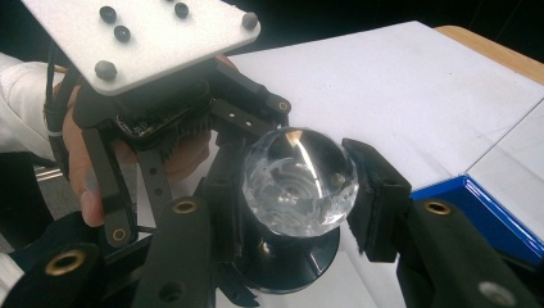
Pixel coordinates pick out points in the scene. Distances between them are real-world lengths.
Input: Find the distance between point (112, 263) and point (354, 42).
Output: 47.2 centimeters.
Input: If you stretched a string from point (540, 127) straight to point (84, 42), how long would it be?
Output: 40.9 centimeters.
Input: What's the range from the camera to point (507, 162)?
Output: 26.7 centimeters.
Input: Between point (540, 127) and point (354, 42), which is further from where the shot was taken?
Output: Point (354, 42).
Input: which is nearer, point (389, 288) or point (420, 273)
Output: Point (420, 273).
